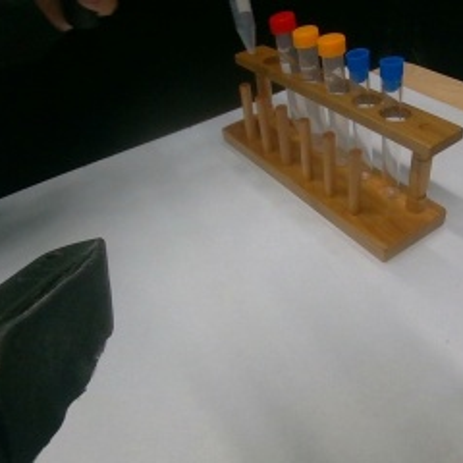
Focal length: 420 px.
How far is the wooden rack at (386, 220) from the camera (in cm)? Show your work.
True span ≈ 9.8 cm
Edges: (312, 206), (359, 91)
Span in the image = sqrt((359 - 312)^2 + (206 - 91)^2) = 124 px
Depth = focal length * true span / span in the image = 420 * 9.8 / 124 = 33.2 cm
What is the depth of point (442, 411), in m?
0.228
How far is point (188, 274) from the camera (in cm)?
32.1
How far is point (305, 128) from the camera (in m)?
0.334
